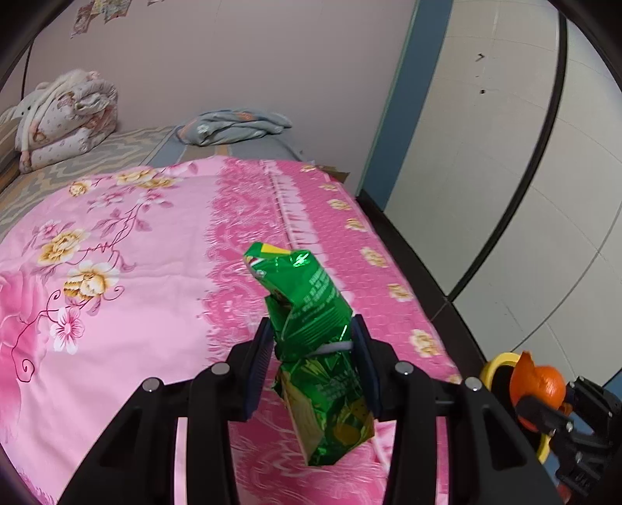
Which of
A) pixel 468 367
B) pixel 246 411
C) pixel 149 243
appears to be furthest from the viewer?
pixel 468 367

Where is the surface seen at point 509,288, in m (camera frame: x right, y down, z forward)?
(0.750, 0.092, 0.669)

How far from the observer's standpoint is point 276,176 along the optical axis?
0.556m

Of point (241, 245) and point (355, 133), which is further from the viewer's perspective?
point (355, 133)

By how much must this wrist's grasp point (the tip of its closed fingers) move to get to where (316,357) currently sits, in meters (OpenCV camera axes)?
(0.003, 0.006, -0.030)

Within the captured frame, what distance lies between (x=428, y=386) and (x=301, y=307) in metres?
0.058

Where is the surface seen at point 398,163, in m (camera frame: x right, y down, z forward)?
(0.536, -0.620, 1.308)

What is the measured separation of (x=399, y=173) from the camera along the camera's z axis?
130.8cm

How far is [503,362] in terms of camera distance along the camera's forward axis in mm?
325

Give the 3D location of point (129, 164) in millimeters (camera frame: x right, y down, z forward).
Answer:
(-666, -367, 629)

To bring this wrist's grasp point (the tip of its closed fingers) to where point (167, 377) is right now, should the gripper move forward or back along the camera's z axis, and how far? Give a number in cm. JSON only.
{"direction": "forward", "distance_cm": 5.0}

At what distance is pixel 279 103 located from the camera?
1235 mm

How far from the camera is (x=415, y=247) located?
1214 mm

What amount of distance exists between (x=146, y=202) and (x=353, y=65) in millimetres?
1494

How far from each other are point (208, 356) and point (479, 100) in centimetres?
126.6

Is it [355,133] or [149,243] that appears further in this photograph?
[355,133]

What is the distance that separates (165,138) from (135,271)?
102.1 centimetres

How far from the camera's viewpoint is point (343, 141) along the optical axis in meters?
1.496

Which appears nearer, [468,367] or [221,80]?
[468,367]

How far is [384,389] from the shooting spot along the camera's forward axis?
0.226 ft

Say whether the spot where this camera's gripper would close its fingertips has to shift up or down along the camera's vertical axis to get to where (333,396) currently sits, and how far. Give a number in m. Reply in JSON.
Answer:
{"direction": "down", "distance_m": 0.020}

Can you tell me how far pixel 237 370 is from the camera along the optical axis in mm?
78

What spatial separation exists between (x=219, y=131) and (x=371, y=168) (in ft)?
3.731

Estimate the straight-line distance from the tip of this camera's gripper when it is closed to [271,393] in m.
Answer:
0.114

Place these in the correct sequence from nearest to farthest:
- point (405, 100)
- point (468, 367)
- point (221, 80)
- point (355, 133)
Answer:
point (468, 367) < point (221, 80) < point (405, 100) < point (355, 133)

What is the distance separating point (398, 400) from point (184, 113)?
1657 millimetres

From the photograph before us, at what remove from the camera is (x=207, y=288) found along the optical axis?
0.889 feet
